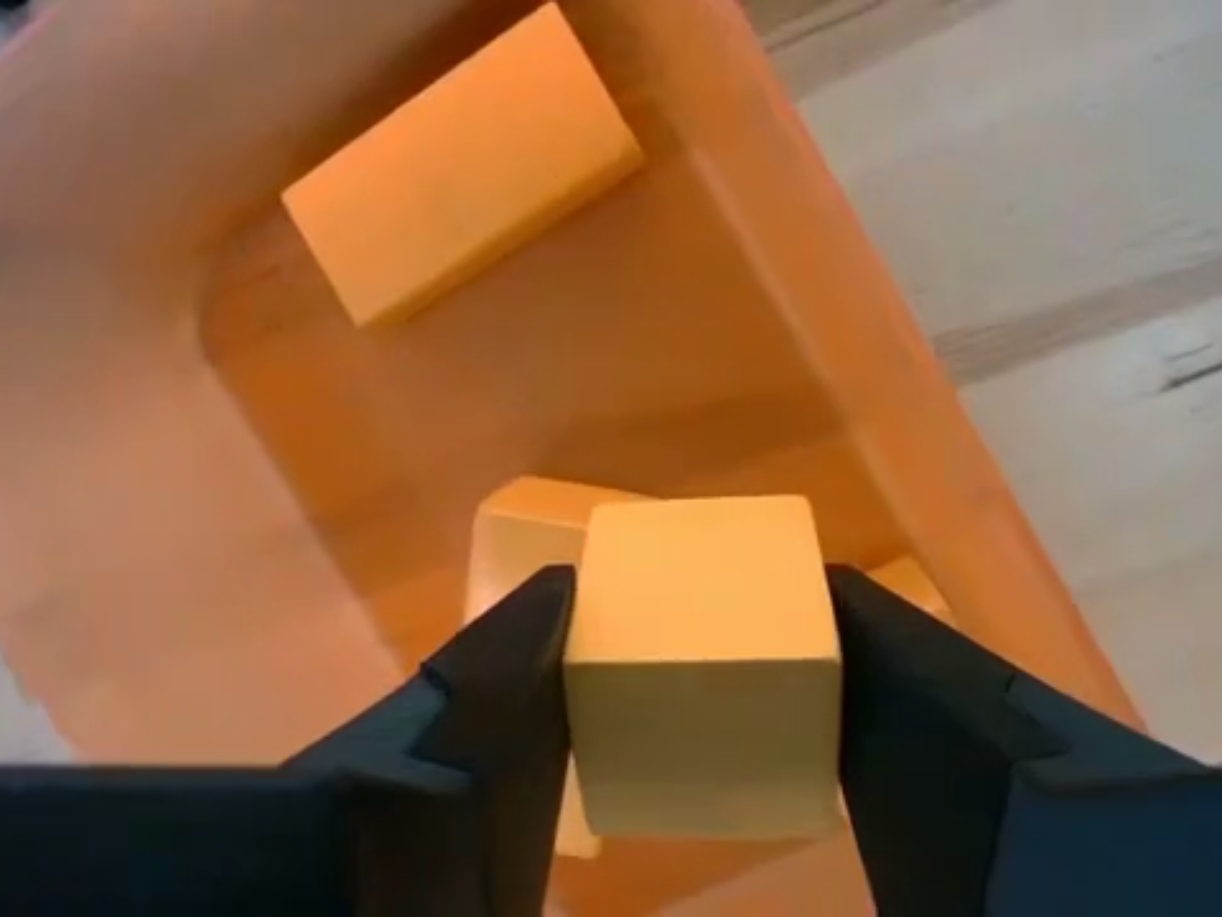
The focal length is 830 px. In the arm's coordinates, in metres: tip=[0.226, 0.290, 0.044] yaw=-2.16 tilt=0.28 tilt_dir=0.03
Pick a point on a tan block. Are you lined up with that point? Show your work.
Tan block: at (701, 658)
Going straight down, the gripper lands at: (700, 609)
Offset right in the image ≈ 0.002 m
Offset up in the image ≈ 0.002 m
Image right, in the arm's axes = (cos(yaw), sin(yaw)) = (cos(-2.16), sin(-2.16)) = (-0.556, -0.831)
Image up, in the arm's axes = (-sin(yaw), cos(yaw)) = (0.831, -0.556)
Move = offset right × image right + offset up × image up = 0.002 × (-0.556, -0.831) + 0.002 × (0.831, -0.556) = (0.001, -0.003) m
Goal = tip + move = (0.226, 0.290) + (0.001, -0.003) = (0.227, 0.287) m
Length of the move = √(0.001² + (-0.003)²) = 0.003 m
Lined up (within 0.02 m)? 0.003 < 0.02, so yes
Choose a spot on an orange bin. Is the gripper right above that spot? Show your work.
Orange bin: at (197, 462)
Going straight down, the gripper lands at: (700, 609)
Offset right in the image ≈ -0.107 m
Offset up in the image ≈ 0.013 m
Image right, in the arm's axes = (cos(yaw), sin(yaw)) = (cos(-2.16), sin(-2.16)) = (-0.556, -0.831)
Image up, in the arm's axes = (-sin(yaw), cos(yaw)) = (0.831, -0.556)
Move = offset right × image right + offset up × image up = -0.107 × (-0.556, -0.831) + 0.013 × (0.831, -0.556) = (0.070, 0.082) m
Goal = tip + move = (0.226, 0.290) + (0.070, 0.082) = (0.296, 0.372) m
Length of the move = √(0.070² + 0.082²) = 0.108 m
Lined up (within 0.02 m)? 0.108 ≥ 0.02, so no
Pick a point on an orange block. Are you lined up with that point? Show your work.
Orange block: at (507, 143)
Going straight down, the gripper lands at: (700, 609)
Offset right in the image ≈ -0.036 m
Offset up in the image ≈ 0.071 m
Image right, in the arm's axes = (cos(yaw), sin(yaw)) = (cos(-2.16), sin(-2.16)) = (-0.556, -0.831)
Image up, in the arm's axes = (-sin(yaw), cos(yaw)) = (0.831, -0.556)
Move = offset right × image right + offset up × image up = -0.036 × (-0.556, -0.831) + 0.071 × (0.831, -0.556) = (0.079, -0.010) m
Goal = tip + move = (0.226, 0.290) + (0.079, -0.010) = (0.305, 0.280) m
Length of the move = √(0.079² + (-0.010)²) = 0.080 m
Lined up (within 0.02 m)? 0.080 ≥ 0.02, so no
